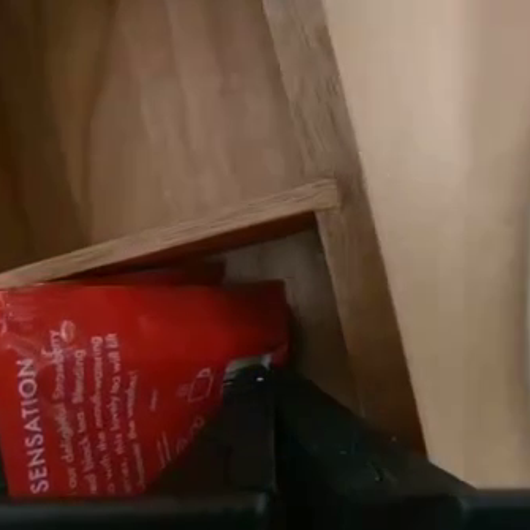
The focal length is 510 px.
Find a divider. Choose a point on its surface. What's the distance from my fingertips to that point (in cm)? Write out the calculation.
Where the fingertips would meet: pixel (262, 379), depth ≈ 11.0 cm
Divider: pixel (181, 238), depth ≈ 9.1 cm
Ahead = object depth − fingertip depth = 9.1 − 11.0 = -1.9 cm
Right of the fingertips ≈ -1.6 cm
Down from the fingertips ≈ -2.8 cm
Total distance = √(ahead² + right² + down²) = √((-1.9)² + (-1.6)² + (-2.8)²) = 3.7 cm
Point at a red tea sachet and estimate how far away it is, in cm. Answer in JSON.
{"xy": [70, 397], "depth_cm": 8.1}
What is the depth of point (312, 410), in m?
0.081
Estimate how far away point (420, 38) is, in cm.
11.1
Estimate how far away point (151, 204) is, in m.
0.130
